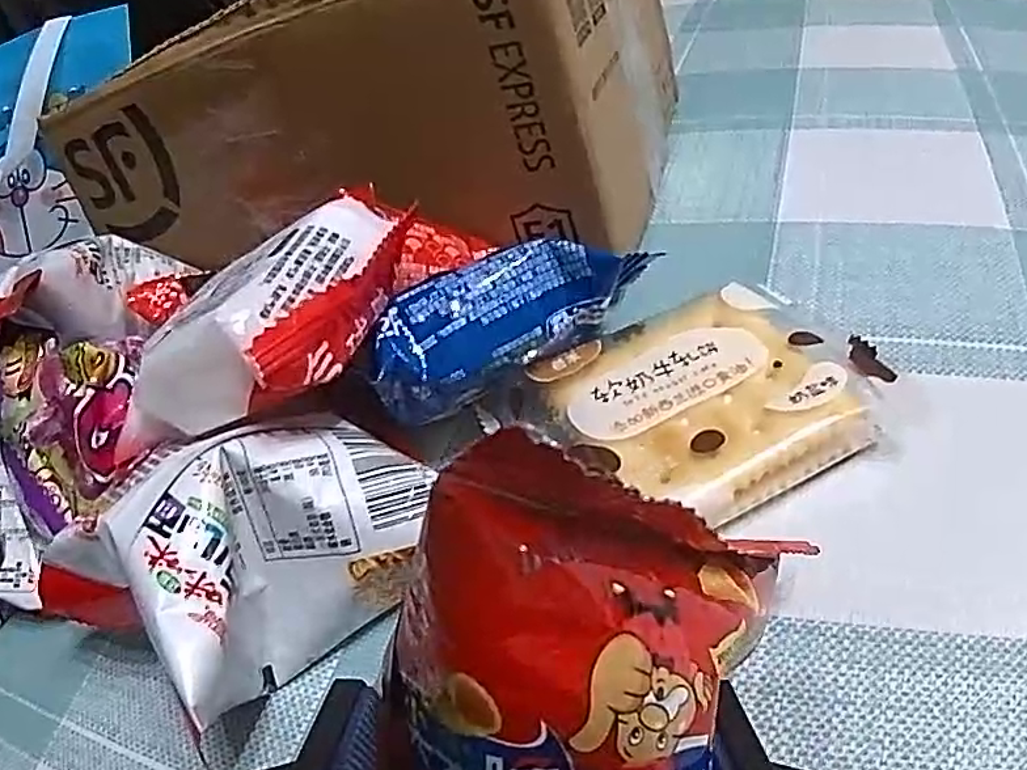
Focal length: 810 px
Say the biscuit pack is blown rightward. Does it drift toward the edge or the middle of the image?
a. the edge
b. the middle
a
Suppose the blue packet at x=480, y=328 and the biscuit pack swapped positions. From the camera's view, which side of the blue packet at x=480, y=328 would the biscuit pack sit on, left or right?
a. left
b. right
a
